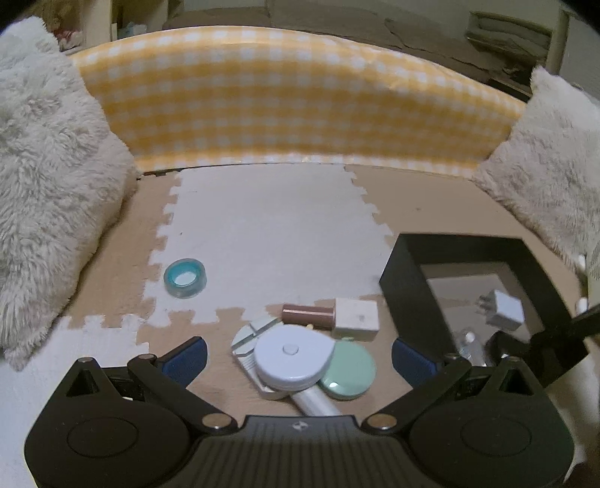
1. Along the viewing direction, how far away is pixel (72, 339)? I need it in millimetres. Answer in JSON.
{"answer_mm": 202}
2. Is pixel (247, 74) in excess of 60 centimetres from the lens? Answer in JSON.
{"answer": false}
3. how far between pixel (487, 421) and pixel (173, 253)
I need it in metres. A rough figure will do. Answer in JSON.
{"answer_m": 0.31}
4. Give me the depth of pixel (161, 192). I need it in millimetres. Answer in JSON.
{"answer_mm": 369}
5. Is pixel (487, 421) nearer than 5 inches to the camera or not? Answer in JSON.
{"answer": true}
